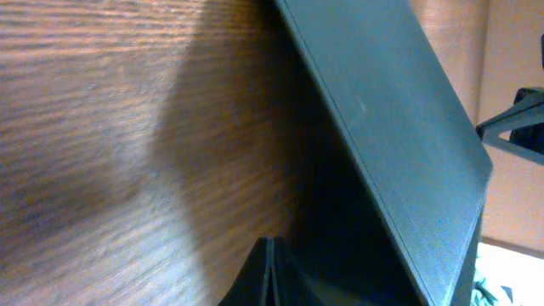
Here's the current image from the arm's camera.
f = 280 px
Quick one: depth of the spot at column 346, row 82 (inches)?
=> It's about 4.9 in away.
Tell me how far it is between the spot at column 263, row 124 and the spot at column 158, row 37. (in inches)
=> My estimate is 2.5 in.
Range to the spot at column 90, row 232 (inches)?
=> The spot at column 90, row 232 sits about 3.5 in away.
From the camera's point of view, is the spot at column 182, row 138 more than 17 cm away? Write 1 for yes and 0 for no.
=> 0
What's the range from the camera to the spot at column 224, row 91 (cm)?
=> Depth: 12.3 cm.
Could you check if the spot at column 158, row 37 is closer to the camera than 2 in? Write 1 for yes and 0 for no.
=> 0
